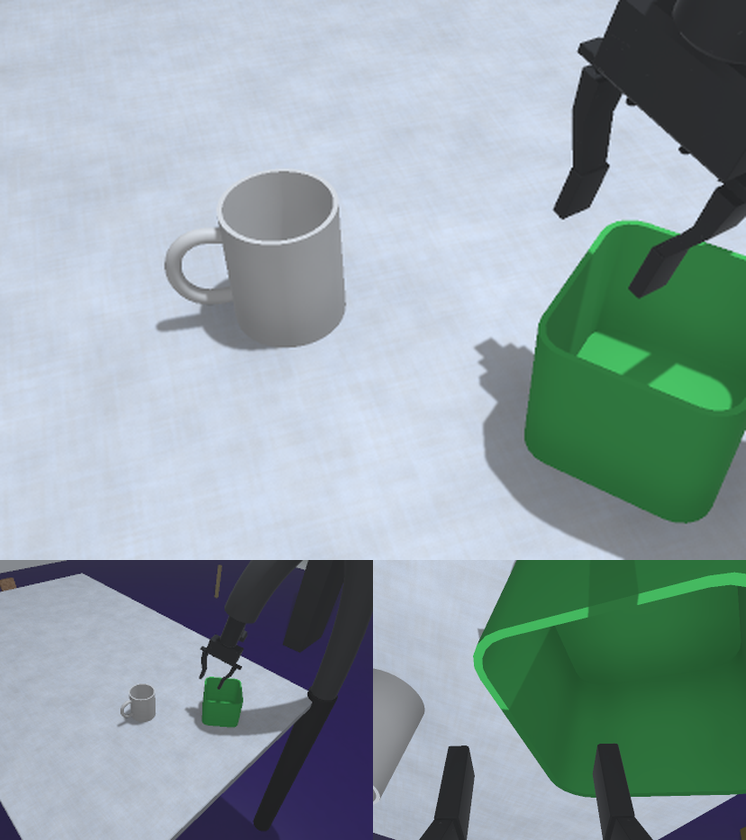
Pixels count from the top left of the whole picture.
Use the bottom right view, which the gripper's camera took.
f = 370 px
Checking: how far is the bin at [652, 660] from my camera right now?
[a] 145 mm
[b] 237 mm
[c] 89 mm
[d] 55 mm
b
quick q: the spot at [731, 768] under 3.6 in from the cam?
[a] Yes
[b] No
b
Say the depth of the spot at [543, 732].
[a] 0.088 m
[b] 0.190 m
b
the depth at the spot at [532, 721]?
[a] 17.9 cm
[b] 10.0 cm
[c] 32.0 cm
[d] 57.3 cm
a
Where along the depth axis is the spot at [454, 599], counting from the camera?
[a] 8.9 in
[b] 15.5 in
a
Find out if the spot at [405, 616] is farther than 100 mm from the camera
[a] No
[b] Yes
b
